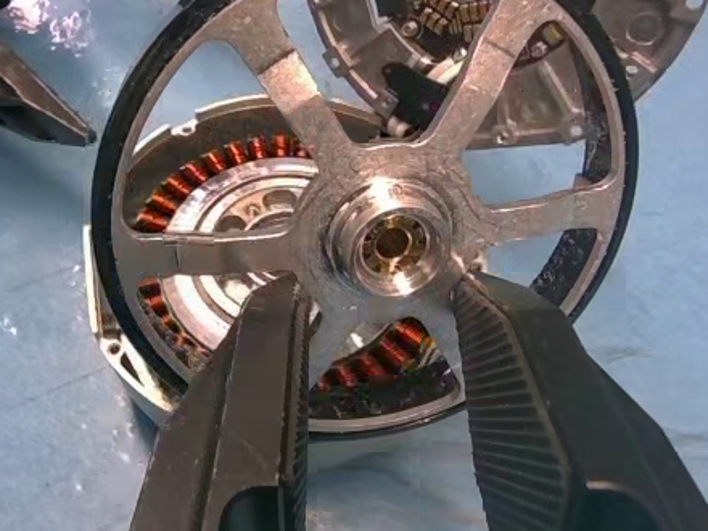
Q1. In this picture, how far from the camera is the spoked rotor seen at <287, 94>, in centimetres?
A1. 8.8 cm.

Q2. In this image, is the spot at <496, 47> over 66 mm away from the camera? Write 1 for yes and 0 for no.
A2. 1

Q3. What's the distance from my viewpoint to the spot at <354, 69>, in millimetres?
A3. 151 mm.

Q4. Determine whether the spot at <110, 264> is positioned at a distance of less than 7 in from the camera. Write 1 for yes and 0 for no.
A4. 1

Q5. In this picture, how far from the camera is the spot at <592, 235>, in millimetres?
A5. 107 mm.

